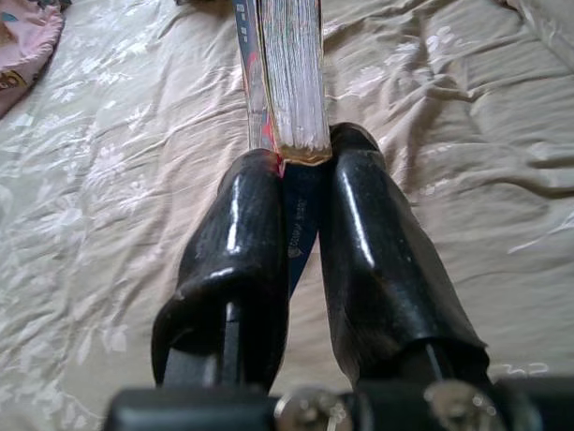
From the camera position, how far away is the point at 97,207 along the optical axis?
1.877 ft

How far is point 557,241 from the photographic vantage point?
35.3cm

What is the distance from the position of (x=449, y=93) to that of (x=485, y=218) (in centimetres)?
19.5

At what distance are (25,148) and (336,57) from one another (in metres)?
0.61

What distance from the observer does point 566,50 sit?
44.3cm

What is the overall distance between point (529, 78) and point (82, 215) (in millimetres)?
651

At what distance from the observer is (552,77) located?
455 millimetres

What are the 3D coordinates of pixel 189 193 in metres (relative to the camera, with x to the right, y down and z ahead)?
(-0.139, -0.031, 0.530)

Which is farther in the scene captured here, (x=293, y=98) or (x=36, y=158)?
(x=36, y=158)

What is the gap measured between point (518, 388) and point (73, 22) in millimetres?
1195

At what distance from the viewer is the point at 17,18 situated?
38.75 inches

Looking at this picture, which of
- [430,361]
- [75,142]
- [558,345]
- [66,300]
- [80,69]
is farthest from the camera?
[80,69]

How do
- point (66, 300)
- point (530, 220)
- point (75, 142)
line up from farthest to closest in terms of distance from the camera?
point (75, 142) → point (66, 300) → point (530, 220)

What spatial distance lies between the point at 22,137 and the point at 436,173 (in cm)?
77.4

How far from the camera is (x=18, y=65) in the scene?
814 millimetres

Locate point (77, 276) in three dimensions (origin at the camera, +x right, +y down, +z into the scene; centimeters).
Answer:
(-28.5, 8.3, 50.8)

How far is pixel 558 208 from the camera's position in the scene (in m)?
0.37

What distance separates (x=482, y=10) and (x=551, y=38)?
130 mm

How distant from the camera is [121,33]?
0.86 m

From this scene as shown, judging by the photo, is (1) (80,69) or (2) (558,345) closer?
(2) (558,345)

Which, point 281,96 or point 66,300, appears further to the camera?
point 66,300

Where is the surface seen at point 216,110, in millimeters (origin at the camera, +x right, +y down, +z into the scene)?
(-116, -172, 611)

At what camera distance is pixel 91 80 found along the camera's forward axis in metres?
0.79
